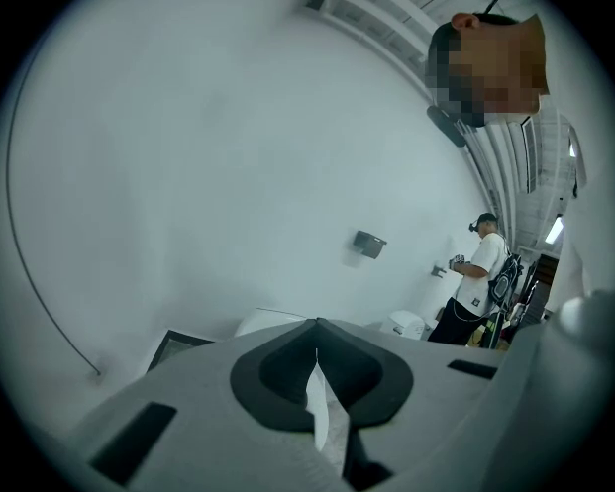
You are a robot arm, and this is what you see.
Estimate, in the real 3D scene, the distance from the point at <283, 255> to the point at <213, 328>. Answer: Roughly 671 mm.
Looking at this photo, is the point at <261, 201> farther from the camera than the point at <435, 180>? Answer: No.
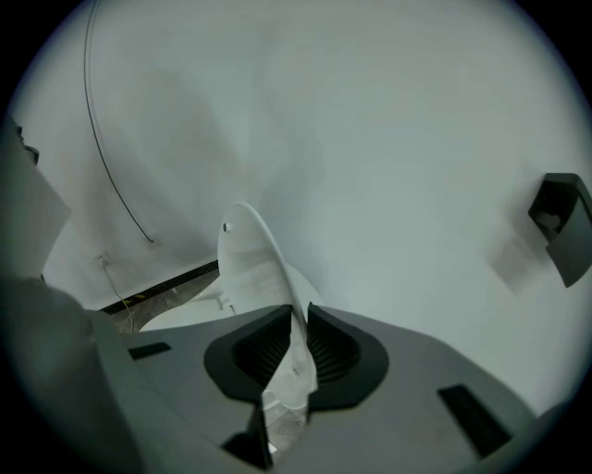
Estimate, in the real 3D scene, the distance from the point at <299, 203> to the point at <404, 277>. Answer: Roughly 424 mm.
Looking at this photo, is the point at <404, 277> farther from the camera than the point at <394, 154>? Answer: Yes.
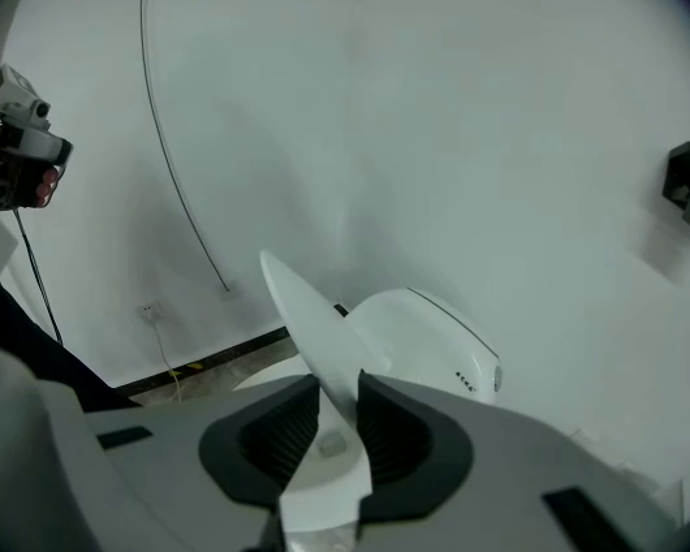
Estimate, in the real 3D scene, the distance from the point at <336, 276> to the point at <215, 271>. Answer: Roughly 626 mm.
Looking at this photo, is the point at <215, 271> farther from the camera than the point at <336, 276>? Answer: No.
